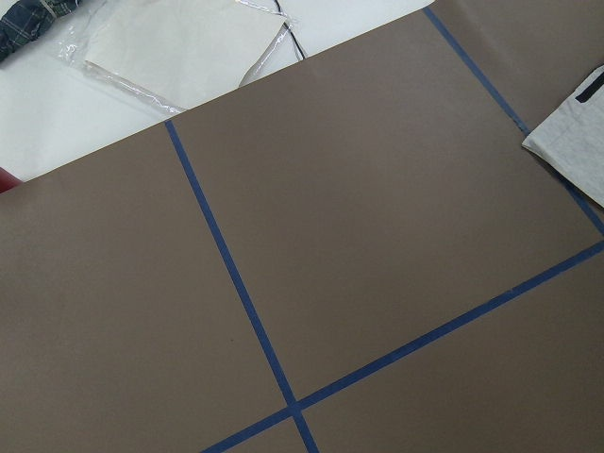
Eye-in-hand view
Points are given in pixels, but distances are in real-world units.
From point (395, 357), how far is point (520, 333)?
5.3 inches
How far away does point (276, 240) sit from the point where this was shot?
20.5 inches
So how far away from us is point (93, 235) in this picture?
21.1 inches
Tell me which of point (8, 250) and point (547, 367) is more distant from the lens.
Point (8, 250)
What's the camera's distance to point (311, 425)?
17.7 inches
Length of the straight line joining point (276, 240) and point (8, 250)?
12.9 inches
